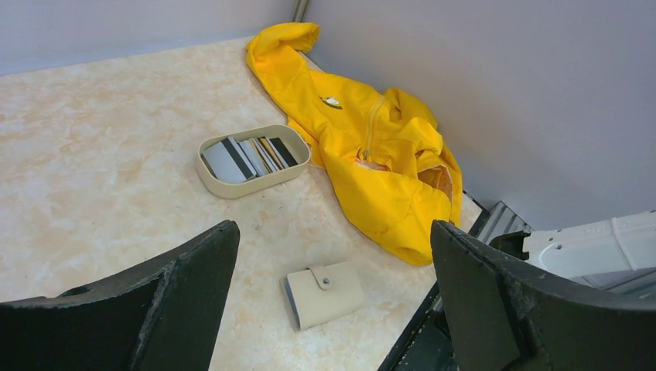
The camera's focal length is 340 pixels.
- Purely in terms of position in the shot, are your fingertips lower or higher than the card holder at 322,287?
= higher
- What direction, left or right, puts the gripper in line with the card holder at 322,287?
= left
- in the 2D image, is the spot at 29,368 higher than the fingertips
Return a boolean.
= false
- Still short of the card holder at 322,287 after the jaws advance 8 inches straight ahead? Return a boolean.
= false
